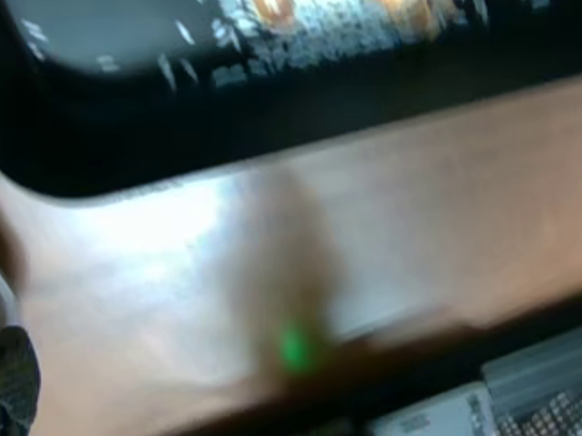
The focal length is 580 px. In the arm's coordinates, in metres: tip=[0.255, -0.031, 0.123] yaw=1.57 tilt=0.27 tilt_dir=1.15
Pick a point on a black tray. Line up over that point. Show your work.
Black tray: at (104, 118)
Spot straight below the gripper: (218, 72)
Error right in the picture ≈ -0.042 m
Error up in the picture ≈ -0.013 m
Picture right, in the arm's axes = (cos(yaw), sin(yaw)) = (cos(1.57), sin(1.57)) = (0.001, 1.000)
Picture up, in the arm's axes = (-sin(yaw), cos(yaw)) = (-1.000, 0.001)
Move = error right × picture right + error up × picture up = -0.042 × (0.001, 1.000) + (-0.013) × (-1.000, 0.001) = (0.013, -0.042) m
Goal = tip + move = (0.255, -0.031) + (0.013, -0.042) = (0.268, -0.073) m
Distance to move = √(0.013² + (-0.042)²) = 0.044 m
Lined up to begin with (within 0.02 m)? 0.044 ≥ 0.02, so no
